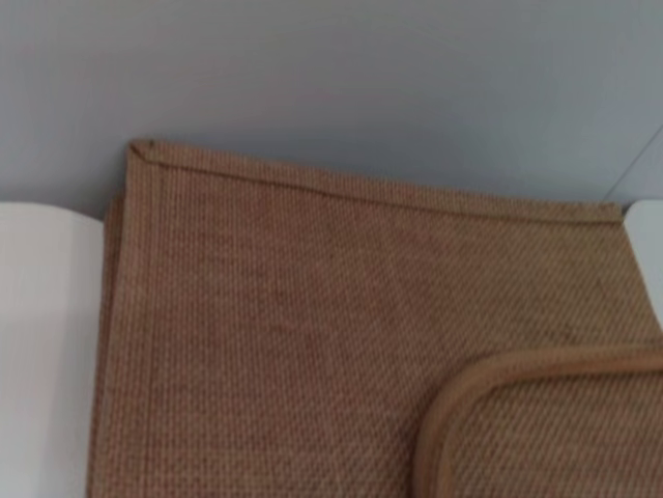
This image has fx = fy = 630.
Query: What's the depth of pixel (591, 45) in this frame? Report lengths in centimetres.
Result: 35.7
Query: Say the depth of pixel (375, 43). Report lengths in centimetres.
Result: 32.4
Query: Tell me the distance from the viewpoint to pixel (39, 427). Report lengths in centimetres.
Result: 27.0
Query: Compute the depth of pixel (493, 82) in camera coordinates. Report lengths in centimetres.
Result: 35.7
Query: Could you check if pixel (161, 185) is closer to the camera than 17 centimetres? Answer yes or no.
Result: no
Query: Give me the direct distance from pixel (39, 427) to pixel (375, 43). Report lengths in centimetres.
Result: 23.9
